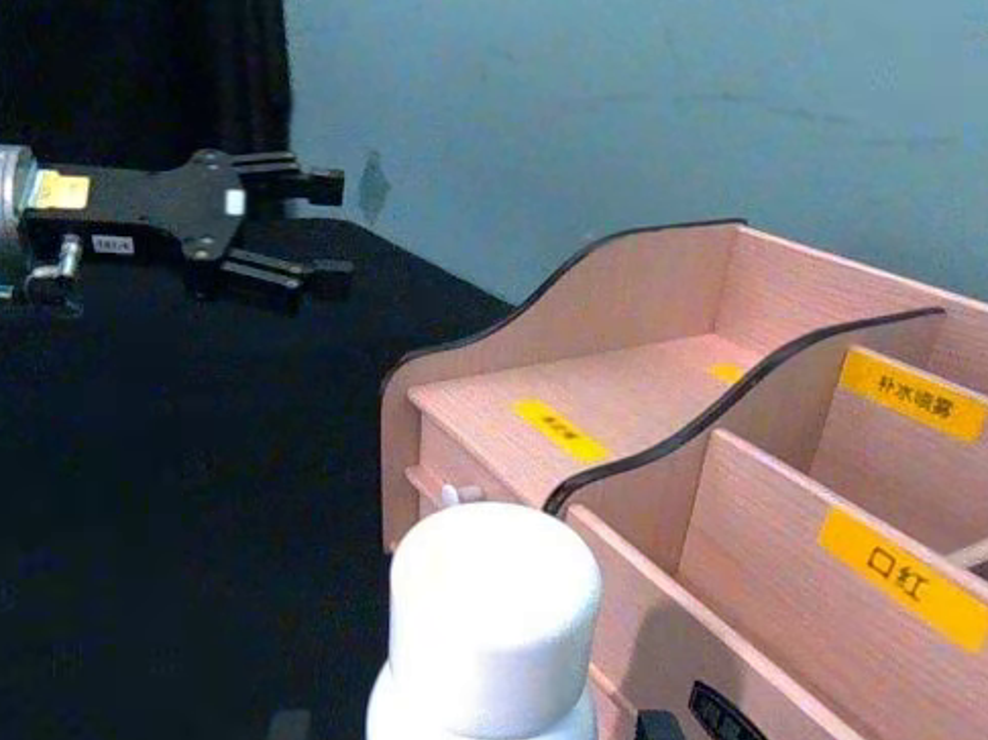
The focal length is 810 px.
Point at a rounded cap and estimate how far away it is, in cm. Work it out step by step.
Location: (494, 582)
Opposite edges: (491, 739), (498, 504)
Size in pixels = √((498 − 491)² + (739 − 504)²) = 235 px
True size ≈ 3.9 cm
Distance = focal length × true size / size in pixels = 810 × 3.9 / 235 = 13.4 cm
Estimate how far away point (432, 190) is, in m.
0.740
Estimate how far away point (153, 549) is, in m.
0.368
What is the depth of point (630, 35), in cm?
50.0
